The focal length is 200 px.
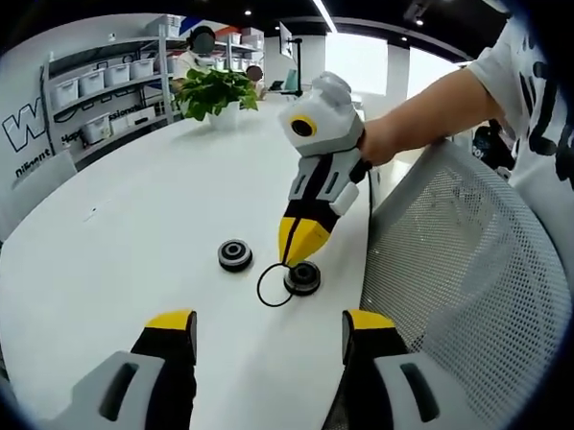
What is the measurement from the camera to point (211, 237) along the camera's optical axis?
0.952 ft

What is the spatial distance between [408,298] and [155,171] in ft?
2.08

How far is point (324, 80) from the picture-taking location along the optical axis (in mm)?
165

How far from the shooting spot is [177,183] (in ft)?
1.39

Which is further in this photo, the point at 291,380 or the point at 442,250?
the point at 442,250

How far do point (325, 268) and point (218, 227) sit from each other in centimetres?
17.5

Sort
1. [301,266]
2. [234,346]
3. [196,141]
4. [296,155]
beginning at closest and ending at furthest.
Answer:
[234,346] < [301,266] < [296,155] < [196,141]

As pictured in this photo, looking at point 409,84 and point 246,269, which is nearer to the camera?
point 246,269

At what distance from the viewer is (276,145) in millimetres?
624

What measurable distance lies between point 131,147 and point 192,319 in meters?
1.05

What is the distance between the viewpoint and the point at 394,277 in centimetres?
22.4

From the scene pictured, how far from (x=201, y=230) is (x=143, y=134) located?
2698mm

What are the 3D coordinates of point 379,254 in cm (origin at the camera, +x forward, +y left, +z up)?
(28.1, -14.0, -5.9)

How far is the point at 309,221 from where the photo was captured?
184 millimetres

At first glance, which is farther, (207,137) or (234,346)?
(207,137)

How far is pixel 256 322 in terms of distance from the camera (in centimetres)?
19.3

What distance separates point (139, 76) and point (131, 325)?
248.4cm

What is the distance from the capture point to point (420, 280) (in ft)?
0.61

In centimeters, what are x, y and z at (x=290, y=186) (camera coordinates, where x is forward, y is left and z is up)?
(41.5, -0.7, 5.8)

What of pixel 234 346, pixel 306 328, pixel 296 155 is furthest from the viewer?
pixel 296 155

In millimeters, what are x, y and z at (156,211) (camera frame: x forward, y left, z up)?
(337, 252, 8)

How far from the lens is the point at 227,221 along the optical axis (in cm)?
32.2

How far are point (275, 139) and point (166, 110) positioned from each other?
86.83 inches
